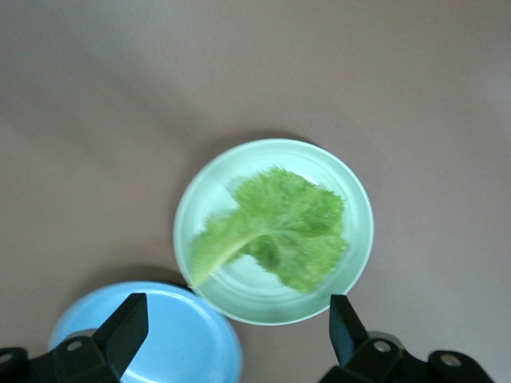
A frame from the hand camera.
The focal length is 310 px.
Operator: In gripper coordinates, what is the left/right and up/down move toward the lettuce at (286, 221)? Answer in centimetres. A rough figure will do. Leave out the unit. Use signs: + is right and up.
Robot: [4, 2]
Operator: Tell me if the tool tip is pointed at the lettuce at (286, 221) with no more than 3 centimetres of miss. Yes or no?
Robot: No
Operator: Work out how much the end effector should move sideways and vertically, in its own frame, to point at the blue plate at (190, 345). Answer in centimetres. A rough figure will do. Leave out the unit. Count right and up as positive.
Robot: [-7, -13]
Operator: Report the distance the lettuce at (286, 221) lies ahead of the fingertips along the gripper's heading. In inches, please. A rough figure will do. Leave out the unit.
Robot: 6
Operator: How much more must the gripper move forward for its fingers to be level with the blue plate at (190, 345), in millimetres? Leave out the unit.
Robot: 176
